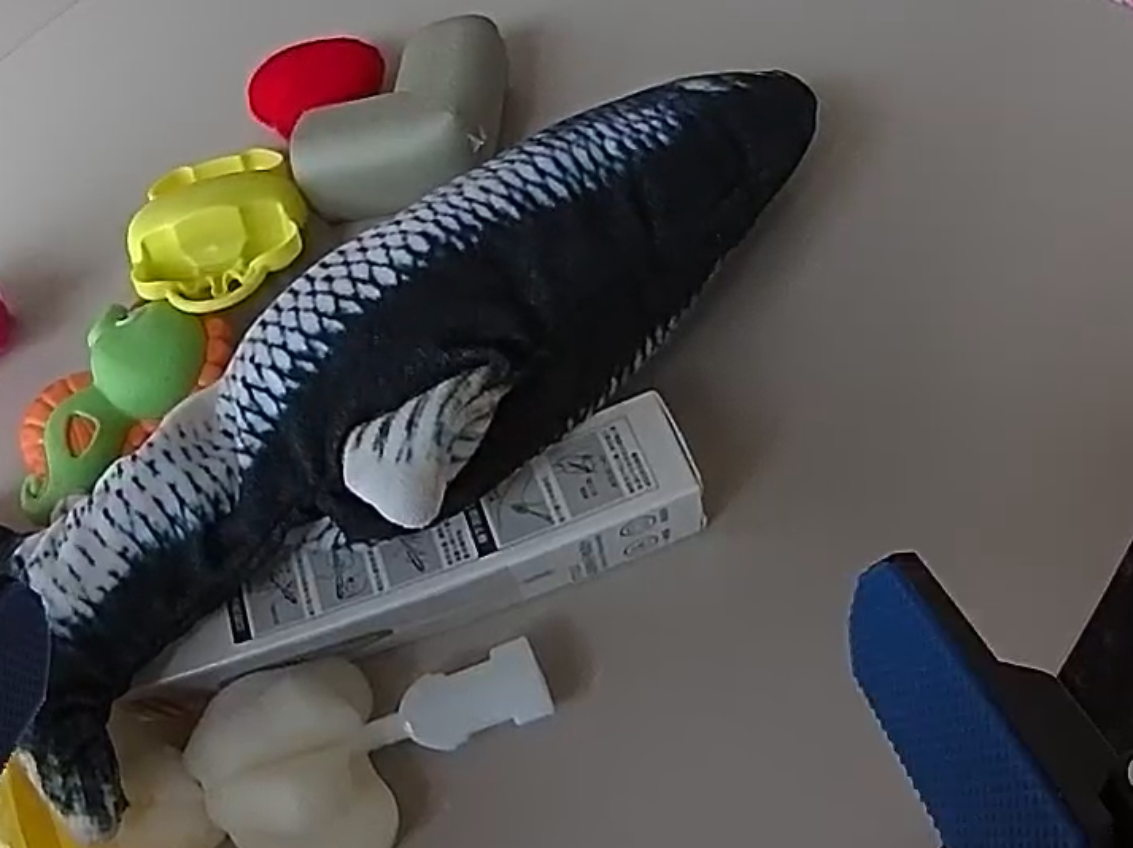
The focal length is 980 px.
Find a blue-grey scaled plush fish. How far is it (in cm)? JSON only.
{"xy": [442, 346], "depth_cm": 17.6}
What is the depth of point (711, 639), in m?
0.196
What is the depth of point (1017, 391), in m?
0.209
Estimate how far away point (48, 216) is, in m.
0.344
